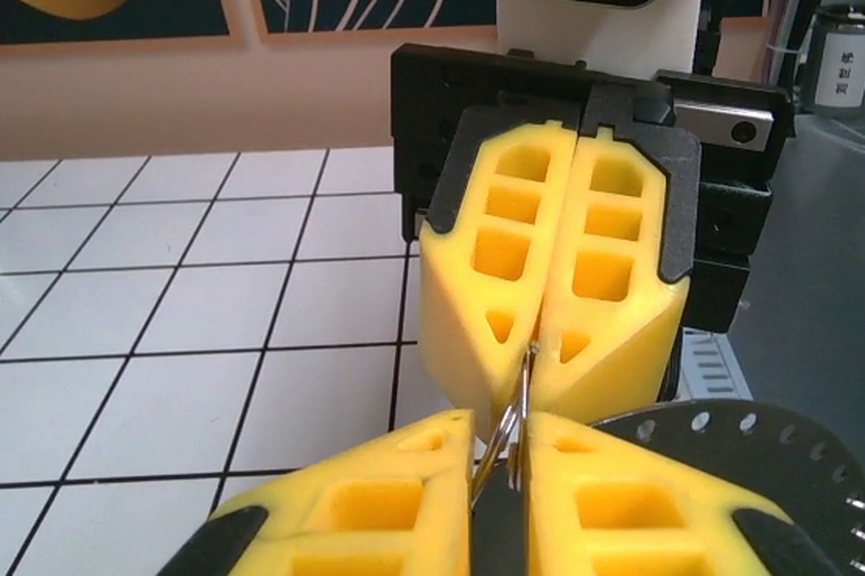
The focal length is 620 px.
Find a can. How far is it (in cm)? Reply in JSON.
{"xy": [853, 36], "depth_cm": 64.8}
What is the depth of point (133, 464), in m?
0.380
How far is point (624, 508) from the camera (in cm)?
7.3
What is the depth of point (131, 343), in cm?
46.1
